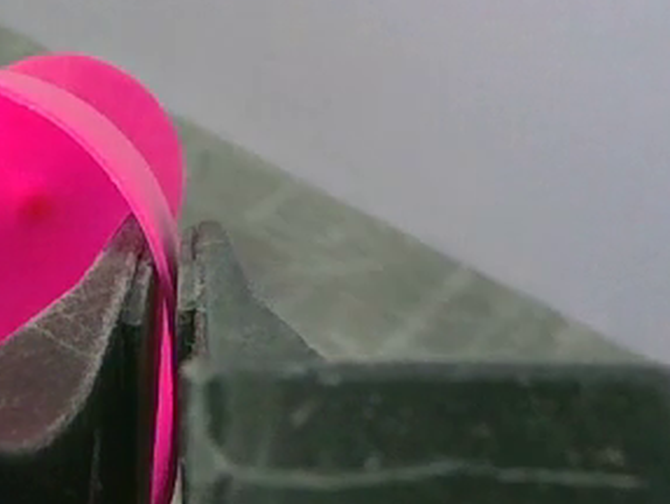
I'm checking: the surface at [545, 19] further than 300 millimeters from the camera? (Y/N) Y
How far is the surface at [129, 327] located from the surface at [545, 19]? About 484 millimeters.
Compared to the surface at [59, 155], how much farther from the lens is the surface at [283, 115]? Estimated 547 millimeters.
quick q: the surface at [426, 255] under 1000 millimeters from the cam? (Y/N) Y
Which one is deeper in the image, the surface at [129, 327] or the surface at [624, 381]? the surface at [129, 327]
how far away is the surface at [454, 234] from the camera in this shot Maybe 730 millimeters.
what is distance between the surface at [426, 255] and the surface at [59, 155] It comes to 594 millimeters.
